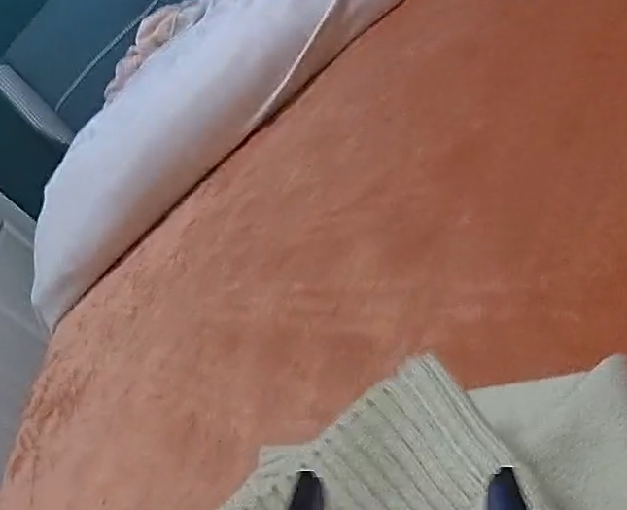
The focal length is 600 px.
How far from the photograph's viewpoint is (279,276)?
0.532m

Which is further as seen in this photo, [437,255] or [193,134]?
[193,134]

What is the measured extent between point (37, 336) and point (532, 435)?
6.565 ft

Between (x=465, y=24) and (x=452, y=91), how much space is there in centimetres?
17.2

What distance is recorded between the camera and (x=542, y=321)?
0.918 feet

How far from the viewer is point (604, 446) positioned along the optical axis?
0.628ft

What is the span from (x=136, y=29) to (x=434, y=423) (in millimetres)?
1750

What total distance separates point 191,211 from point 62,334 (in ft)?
1.268

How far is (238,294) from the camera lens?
569 millimetres

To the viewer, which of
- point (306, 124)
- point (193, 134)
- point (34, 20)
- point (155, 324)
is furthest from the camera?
point (34, 20)

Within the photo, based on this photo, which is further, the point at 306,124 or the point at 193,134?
the point at 193,134

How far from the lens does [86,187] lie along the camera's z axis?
1127mm

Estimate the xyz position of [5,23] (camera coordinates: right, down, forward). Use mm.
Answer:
(-1074, -817, 1784)

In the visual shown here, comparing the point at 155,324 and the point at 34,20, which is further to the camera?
the point at 34,20

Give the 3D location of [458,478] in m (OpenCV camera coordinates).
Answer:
(0.057, 0.089, 0.225)

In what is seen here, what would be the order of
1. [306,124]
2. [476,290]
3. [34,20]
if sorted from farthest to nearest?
[34,20]
[306,124]
[476,290]

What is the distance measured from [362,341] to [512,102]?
23.2 centimetres

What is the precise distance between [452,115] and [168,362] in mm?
359

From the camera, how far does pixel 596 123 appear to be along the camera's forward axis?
36.0 cm

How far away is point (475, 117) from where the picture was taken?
1.573 ft

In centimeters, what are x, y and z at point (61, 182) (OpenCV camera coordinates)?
(-54.1, -16.7, 121.7)

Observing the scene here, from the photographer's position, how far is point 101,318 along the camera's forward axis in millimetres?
916

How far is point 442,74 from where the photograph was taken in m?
0.598
